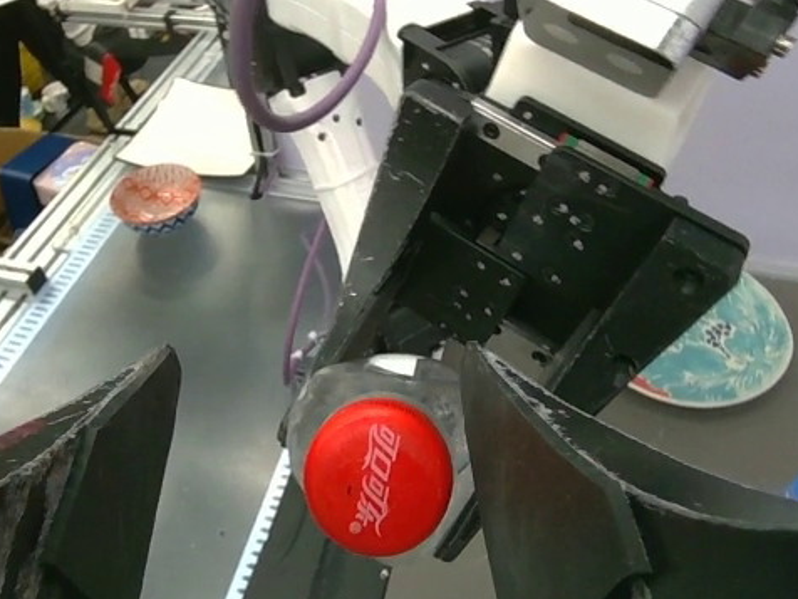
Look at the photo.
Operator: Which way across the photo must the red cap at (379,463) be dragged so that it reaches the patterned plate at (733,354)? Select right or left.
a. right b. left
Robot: a
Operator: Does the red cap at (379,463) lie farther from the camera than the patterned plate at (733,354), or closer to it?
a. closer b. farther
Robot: a
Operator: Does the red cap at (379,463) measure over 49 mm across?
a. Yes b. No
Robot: b
